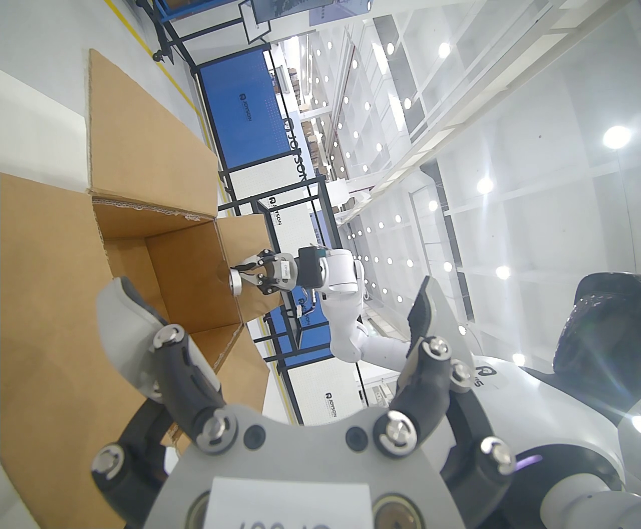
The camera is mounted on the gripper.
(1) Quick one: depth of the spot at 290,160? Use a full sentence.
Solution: Seen from the camera, the spot at 290,160 lies at a depth of 3.14 m.
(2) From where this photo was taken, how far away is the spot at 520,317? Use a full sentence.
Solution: Measured from the camera, the spot at 520,317 is 4.14 m away.
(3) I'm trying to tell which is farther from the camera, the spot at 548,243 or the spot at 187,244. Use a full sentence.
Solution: In terms of distance to the camera, between the spot at 548,243 and the spot at 187,244 the larger belongs to the spot at 548,243.
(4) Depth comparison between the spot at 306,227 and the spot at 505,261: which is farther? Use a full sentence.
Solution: Comparing the spot at 505,261 and the spot at 306,227, the more distant object is the spot at 505,261.
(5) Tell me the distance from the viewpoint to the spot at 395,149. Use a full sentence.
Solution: The spot at 395,149 has a depth from the camera of 5.44 m.
